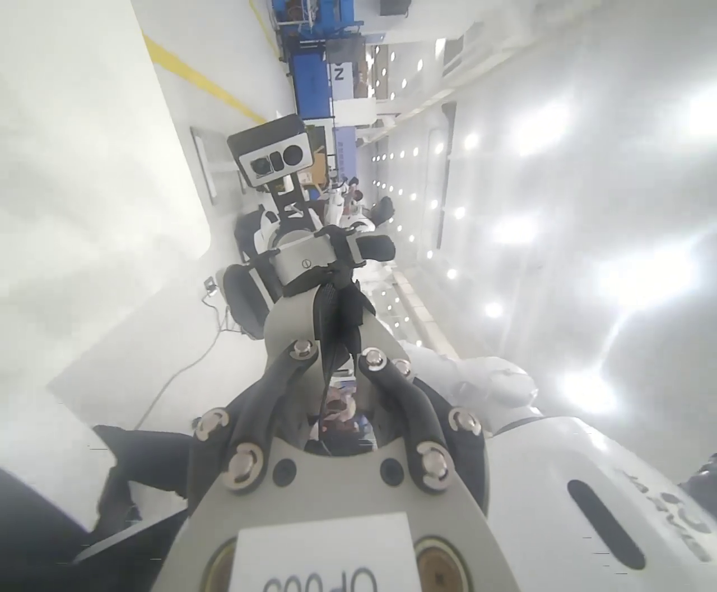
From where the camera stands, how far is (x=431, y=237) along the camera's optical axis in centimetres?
647.0

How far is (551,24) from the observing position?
3468 millimetres

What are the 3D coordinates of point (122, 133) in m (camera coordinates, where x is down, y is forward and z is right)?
(-0.216, 0.337, -0.299)

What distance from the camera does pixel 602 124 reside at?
309.4 centimetres

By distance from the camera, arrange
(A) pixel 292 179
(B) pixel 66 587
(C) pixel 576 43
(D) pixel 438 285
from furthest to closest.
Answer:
(D) pixel 438 285, (C) pixel 576 43, (B) pixel 66 587, (A) pixel 292 179

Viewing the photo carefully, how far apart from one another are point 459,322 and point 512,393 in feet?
18.354

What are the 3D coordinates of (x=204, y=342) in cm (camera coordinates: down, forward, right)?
(30.9, 160.0, -89.9)

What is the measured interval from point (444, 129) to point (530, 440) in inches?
265.82

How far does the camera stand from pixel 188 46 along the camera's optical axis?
1.680 meters

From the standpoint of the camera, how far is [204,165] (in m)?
1.760

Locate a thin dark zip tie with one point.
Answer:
[327, 359]

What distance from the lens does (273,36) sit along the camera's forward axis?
158.03 inches

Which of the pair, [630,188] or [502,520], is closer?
[502,520]

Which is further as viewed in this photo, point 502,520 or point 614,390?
point 614,390

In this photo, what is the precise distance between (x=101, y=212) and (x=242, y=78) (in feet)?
10.646

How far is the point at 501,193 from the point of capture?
4420mm

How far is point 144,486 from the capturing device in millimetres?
750

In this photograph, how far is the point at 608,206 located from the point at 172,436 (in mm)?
4738
